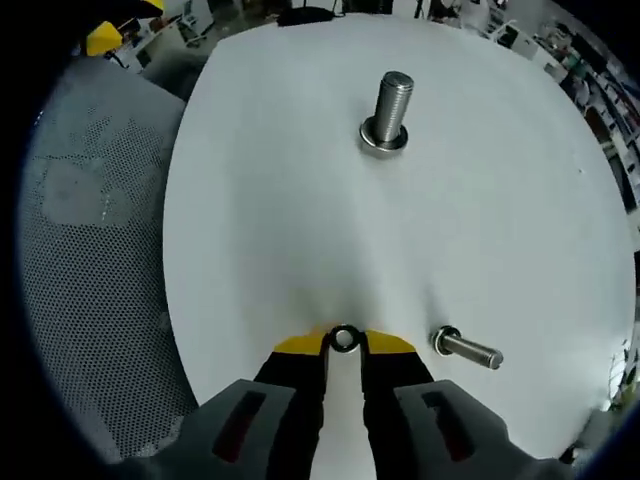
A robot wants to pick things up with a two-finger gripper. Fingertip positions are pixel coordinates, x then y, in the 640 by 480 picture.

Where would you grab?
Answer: [[358, 107], [419, 124]]

